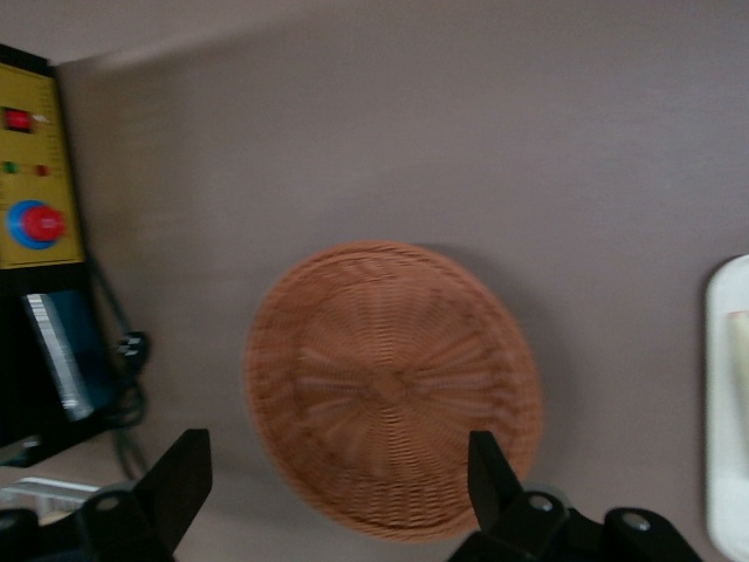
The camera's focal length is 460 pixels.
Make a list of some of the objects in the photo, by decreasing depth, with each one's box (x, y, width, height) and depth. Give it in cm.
1. clear plastic container: [0, 478, 99, 47], 66.5 cm
2. yellow black control box: [0, 63, 84, 207], 52.9 cm
3. round wicker basket: [245, 241, 297, 301], 47.0 cm
4. white rectangular tray: [706, 255, 43, 307], 36.1 cm

